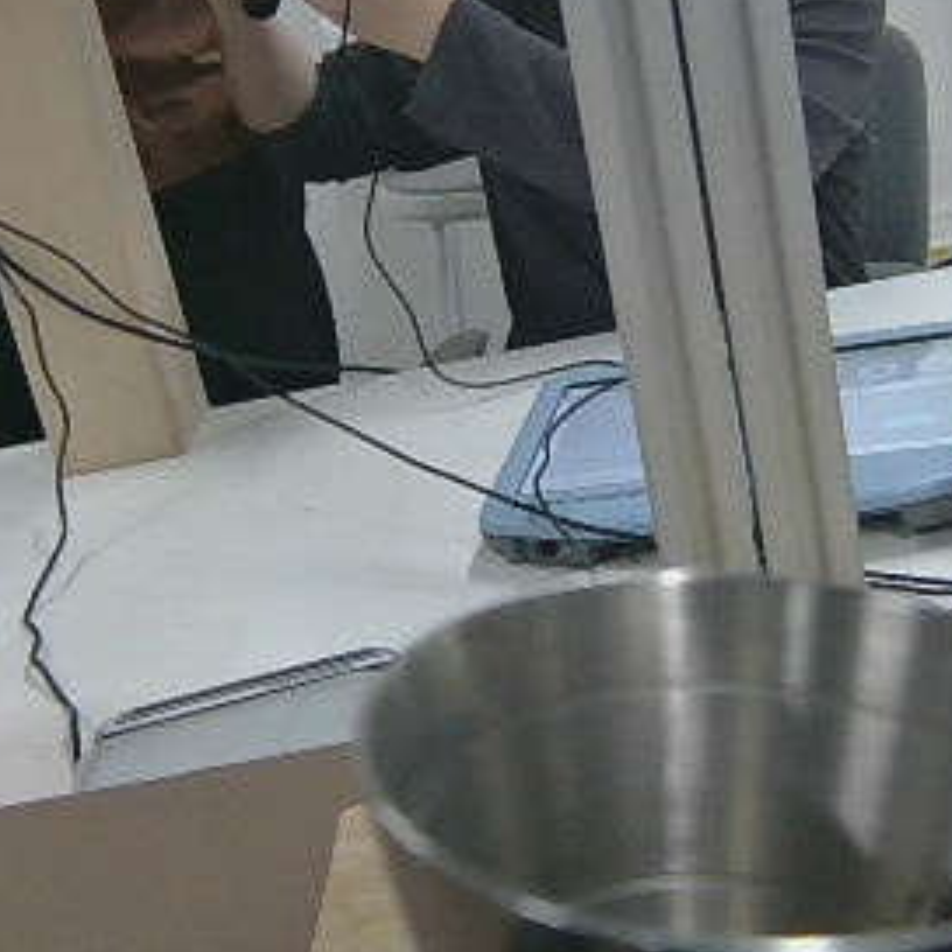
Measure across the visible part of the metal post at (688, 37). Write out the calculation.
Physical size ~ 6.2 cm
Edge pixels: (576, 57), (797, 19)
Size in pixels = sqrt((797 - 576)**2 + (57 - 19)**2) = 224 px
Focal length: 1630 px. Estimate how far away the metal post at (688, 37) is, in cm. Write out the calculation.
Depth = focal length * physical size / size in pixels = 1630 * 6.2 / 224 = 45.1 cm
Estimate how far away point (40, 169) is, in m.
1.095
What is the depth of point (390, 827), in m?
0.219
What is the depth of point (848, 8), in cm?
121.4
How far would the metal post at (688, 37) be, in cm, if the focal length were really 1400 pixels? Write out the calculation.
Depth = focal length * physical size / size in pixels = 1400 * 6.2 / 224 = 38.8 cm
